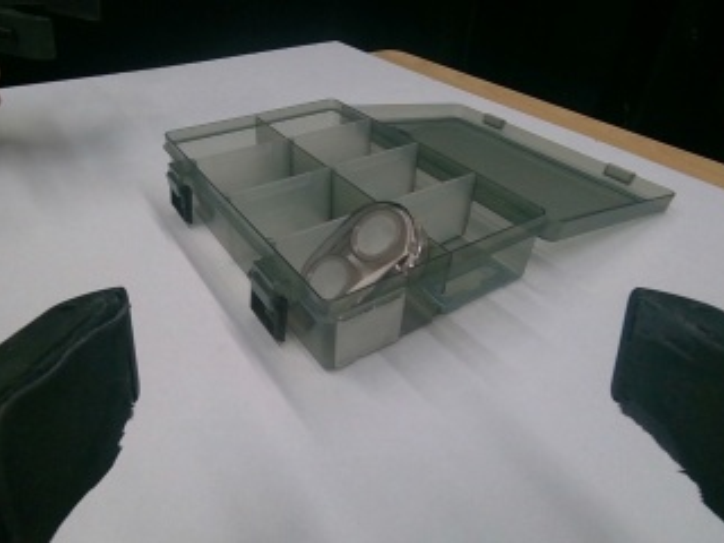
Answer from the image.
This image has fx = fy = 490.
nearer item, point (394,519) vs point (281,134): point (394,519)
point (324,340) depth value (metres): 0.20
point (652,345) range from camera (metres): 0.08
estimated depth of point (369,148) (metres): 0.34
depth at point (548,340) (metres): 0.24
distance camera to point (609,419) (metres): 0.20
